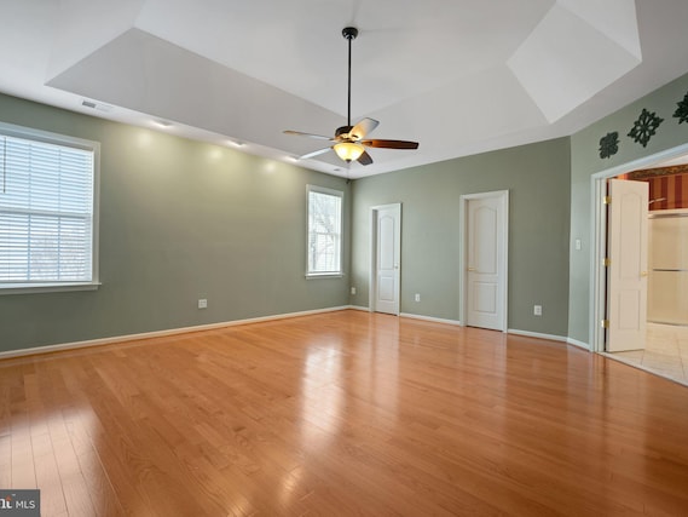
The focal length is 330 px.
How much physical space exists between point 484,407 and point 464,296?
3.28 m

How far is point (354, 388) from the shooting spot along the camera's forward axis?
9.91 ft

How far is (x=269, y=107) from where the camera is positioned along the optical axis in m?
4.42

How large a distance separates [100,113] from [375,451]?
4.74m

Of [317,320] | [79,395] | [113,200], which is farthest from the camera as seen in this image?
[317,320]

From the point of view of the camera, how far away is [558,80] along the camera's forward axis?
3588 millimetres

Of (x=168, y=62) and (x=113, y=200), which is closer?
(x=168, y=62)

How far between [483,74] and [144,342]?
5.38 meters

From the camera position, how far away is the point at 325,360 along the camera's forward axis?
3815mm

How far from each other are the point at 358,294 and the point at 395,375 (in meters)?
4.08

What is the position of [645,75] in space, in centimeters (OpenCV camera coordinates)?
(277, -168, 308)

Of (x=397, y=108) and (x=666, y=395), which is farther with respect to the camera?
(x=397, y=108)

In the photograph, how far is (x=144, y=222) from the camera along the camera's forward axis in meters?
4.57

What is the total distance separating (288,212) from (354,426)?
4557 millimetres

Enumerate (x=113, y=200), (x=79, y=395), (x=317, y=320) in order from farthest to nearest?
(x=317, y=320), (x=113, y=200), (x=79, y=395)

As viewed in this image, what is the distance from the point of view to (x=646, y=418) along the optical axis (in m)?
2.49

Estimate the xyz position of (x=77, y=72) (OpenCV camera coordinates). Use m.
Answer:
(-2.62, -1.83, 3.29)

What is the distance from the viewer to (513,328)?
5.23 metres

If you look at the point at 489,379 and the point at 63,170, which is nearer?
the point at 489,379

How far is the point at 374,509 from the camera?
156 cm

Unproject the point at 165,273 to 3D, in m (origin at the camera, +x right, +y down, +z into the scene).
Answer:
(-2.56, 0.20, 4.79)

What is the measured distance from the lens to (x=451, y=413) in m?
2.54

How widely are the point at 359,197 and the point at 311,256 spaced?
5.69ft
